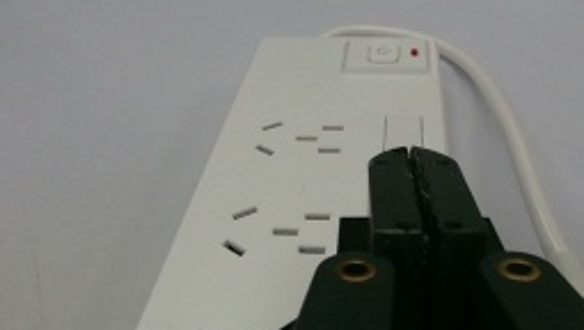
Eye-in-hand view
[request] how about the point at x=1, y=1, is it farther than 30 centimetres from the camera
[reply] yes
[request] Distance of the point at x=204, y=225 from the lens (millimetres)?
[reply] 159
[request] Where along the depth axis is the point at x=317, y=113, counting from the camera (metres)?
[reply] 0.195
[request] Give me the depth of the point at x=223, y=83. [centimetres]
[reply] 26.3
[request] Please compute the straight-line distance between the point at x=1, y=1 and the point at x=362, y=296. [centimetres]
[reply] 39.3
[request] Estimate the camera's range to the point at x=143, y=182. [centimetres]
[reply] 21.5
